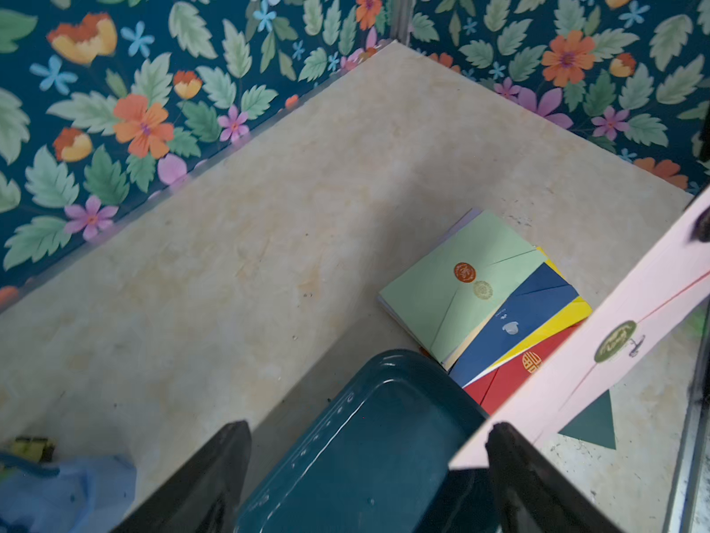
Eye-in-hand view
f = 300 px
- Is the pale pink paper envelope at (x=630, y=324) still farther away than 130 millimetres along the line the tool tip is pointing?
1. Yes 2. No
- 2
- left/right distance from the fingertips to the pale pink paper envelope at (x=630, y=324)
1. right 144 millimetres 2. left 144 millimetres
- 1
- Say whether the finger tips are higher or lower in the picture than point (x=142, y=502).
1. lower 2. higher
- 2
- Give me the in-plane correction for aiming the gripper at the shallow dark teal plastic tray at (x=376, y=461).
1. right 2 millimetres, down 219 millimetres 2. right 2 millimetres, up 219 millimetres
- 1
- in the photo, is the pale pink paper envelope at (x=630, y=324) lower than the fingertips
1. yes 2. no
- 2
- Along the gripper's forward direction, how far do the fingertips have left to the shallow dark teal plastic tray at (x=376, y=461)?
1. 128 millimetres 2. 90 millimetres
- 1
